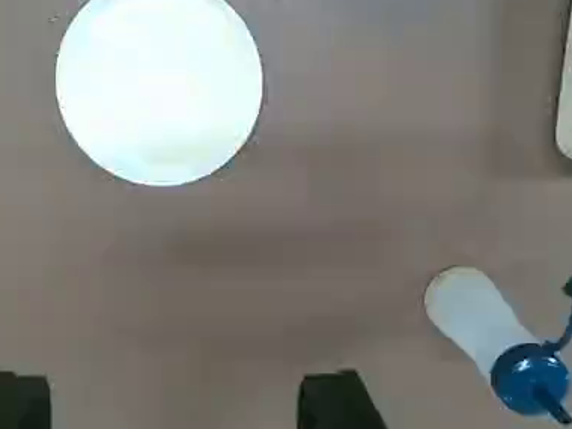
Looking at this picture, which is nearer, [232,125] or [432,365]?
[232,125]

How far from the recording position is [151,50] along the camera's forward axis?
511 millimetres

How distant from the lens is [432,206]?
584mm

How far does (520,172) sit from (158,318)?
0.382m

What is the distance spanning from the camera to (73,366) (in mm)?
600

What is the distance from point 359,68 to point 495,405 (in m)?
0.392

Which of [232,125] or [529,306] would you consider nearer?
[232,125]

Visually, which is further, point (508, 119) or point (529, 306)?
point (529, 306)

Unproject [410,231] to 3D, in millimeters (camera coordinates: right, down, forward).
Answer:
(120, 16, 589)

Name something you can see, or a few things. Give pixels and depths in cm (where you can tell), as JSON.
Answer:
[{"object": "white IKEA plate", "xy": [160, 80], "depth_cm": 52.0}, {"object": "transparent sauce bottle", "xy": [471, 318]}]

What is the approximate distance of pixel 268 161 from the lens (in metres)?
0.555

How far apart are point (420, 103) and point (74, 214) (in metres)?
0.346

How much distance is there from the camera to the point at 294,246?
0.583 m

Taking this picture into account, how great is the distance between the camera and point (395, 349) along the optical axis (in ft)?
2.057

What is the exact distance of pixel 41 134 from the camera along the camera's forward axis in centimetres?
52.6

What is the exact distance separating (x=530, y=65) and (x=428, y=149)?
11.6 cm

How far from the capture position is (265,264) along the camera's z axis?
58.6cm

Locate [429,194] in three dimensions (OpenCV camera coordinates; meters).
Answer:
(0.136, -0.019, 0.580)
